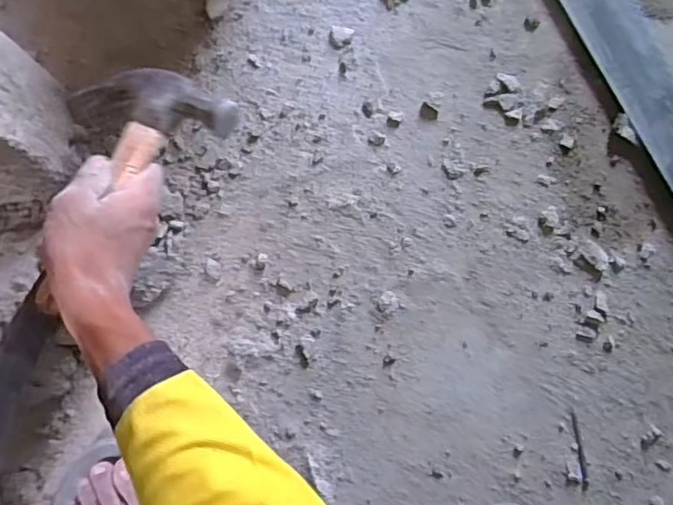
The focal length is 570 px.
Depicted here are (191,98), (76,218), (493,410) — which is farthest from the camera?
(493,410)

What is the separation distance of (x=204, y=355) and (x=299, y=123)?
23.3 centimetres

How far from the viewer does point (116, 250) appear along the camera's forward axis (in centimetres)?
39.9

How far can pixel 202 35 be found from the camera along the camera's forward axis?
1.770ft

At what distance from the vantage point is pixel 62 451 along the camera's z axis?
534 mm

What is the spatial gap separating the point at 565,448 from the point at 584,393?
54 mm

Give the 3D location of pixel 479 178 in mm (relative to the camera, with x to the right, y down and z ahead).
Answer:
(134, -69, 523)

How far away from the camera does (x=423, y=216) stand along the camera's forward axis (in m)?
0.527

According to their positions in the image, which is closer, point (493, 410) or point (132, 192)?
point (132, 192)

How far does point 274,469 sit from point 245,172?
0.290 meters

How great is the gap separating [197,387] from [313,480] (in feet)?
0.708

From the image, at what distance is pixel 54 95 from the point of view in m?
0.512

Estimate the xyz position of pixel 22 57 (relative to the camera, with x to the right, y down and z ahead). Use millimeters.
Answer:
(-251, -156, 480)

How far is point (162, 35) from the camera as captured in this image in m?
0.540

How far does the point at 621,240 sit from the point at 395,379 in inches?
9.73

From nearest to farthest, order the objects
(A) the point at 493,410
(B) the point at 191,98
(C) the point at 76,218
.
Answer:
(C) the point at 76,218
(B) the point at 191,98
(A) the point at 493,410

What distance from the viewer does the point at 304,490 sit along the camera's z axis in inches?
13.17

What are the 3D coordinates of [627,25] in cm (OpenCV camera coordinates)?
(27.3, -21.2, 51.7)

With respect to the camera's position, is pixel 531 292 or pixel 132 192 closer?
pixel 132 192

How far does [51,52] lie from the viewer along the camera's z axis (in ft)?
1.796

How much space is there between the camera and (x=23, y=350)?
0.421 m

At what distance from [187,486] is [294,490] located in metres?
0.060
